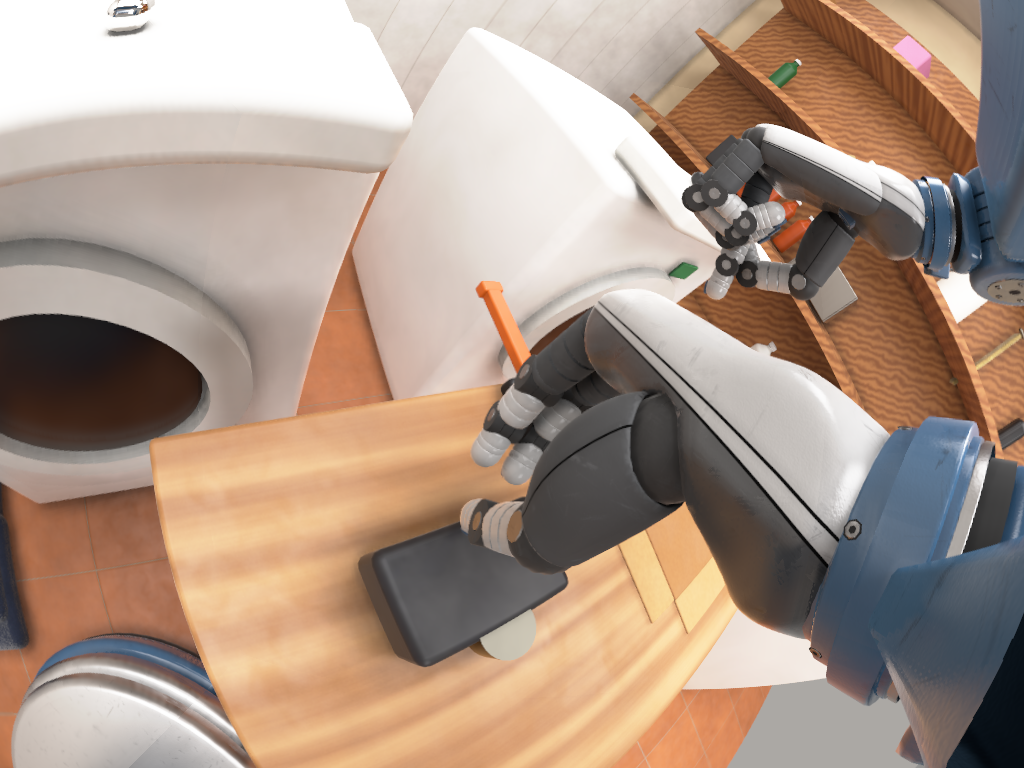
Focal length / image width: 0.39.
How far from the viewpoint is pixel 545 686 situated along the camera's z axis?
260 mm

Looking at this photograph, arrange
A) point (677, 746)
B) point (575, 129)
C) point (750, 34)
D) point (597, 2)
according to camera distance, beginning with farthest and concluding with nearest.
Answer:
point (750, 34)
point (597, 2)
point (677, 746)
point (575, 129)

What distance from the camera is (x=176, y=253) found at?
242 millimetres

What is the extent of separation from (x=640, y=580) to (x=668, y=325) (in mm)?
345

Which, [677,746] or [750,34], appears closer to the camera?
[677,746]

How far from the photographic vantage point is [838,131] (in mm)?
1114

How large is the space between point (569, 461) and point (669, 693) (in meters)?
0.400

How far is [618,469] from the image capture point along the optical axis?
0.331ft

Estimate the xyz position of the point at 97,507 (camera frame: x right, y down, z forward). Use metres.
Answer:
(-0.914, 0.272, 0.507)

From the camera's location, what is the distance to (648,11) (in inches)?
49.49

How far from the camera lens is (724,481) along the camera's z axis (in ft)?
0.246

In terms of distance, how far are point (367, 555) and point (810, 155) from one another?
14.58 inches

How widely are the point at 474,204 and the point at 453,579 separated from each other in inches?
27.00

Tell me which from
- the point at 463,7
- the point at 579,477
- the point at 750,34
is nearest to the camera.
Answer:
the point at 579,477

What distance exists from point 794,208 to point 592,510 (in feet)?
6.015

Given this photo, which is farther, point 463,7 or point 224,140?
point 463,7

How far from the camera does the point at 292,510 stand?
23.0 centimetres

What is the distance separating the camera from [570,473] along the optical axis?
0.363 feet

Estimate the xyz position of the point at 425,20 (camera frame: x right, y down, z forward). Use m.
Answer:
(-0.339, -1.425, 1.082)

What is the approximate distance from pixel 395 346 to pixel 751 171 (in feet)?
3.135

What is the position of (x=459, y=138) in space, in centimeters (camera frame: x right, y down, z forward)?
(-11.1, -52.1, 73.3)

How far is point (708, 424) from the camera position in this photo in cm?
8.4
